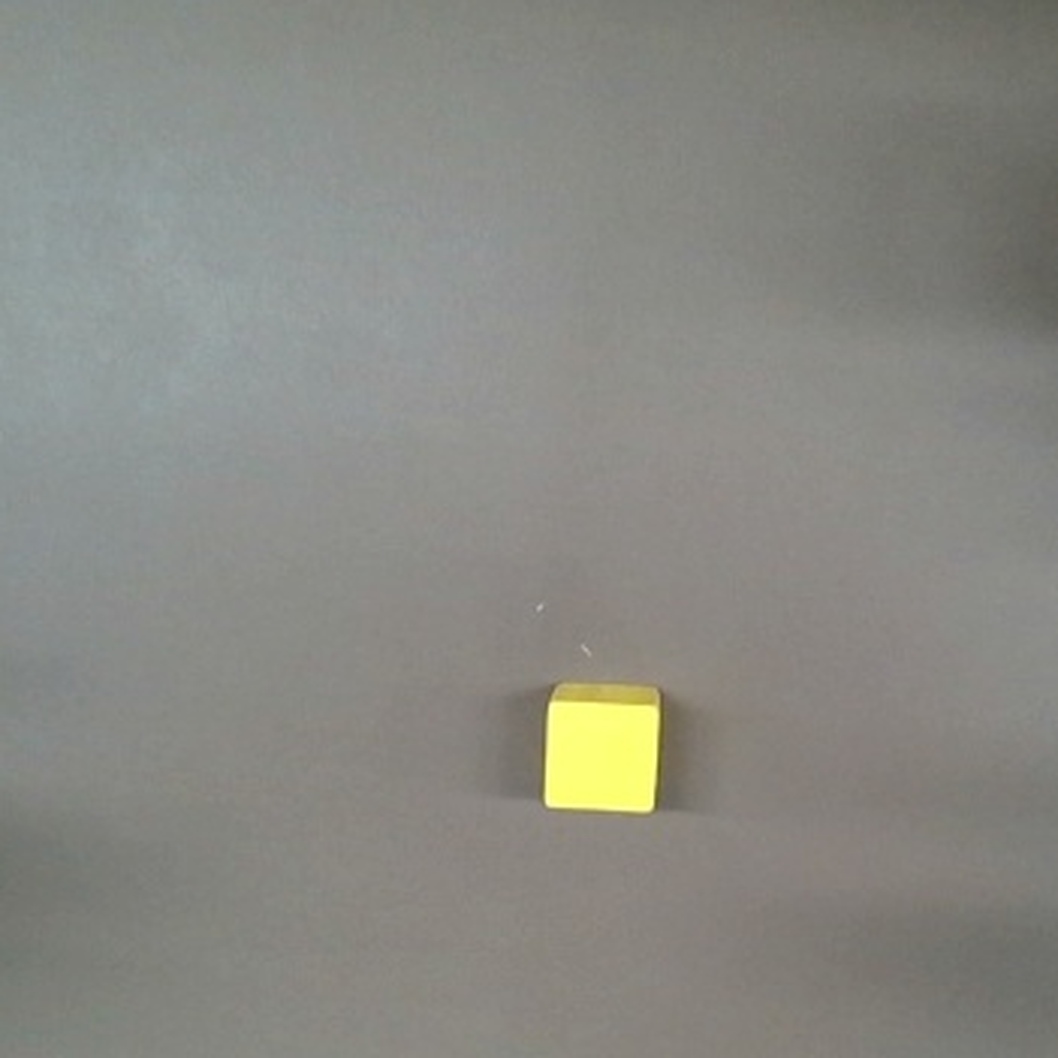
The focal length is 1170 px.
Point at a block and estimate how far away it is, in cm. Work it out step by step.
Position in the image: (601, 752)
Opposite edges: (600, 813), (605, 686)
Apparent size = √((605 − 600)² + (813 − 686)²) = 127 px
Actual size ≈ 5.7 cm
Distance from the camera = focal length × actual size / apparent size = 1170 × 5.7 / 127 = 52.5 cm
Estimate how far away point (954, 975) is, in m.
0.588
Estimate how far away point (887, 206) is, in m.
0.522
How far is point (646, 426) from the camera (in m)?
0.543
